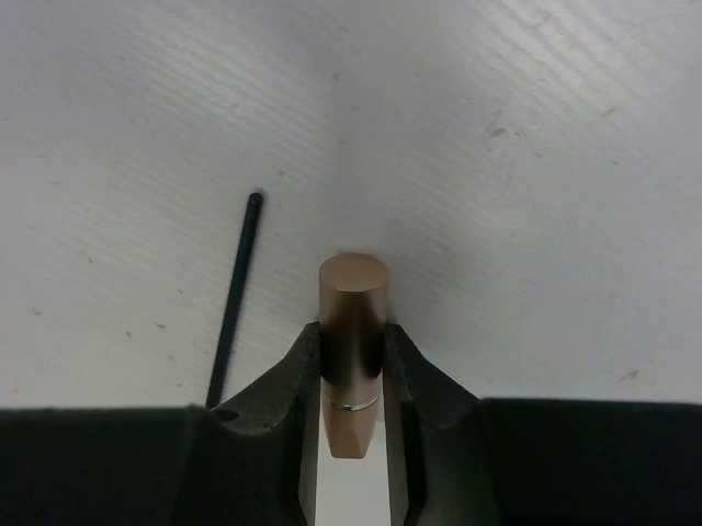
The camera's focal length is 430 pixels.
Seen from the camera, of the thin black brush at (233, 328) and the beige tube at (353, 318) the further one is the thin black brush.
Between the spot at pixel (313, 447) and the spot at pixel (471, 429), the greater distance from the camera belongs to the spot at pixel (313, 447).
Checking the spot at pixel (668, 464) against the spot at pixel (65, 393), the one with less depth is the spot at pixel (668, 464).
The camera depth at the spot at pixel (269, 203) is 12.7 cm.
The spot at pixel (179, 159) appears at a camera distance of 12.3 cm.
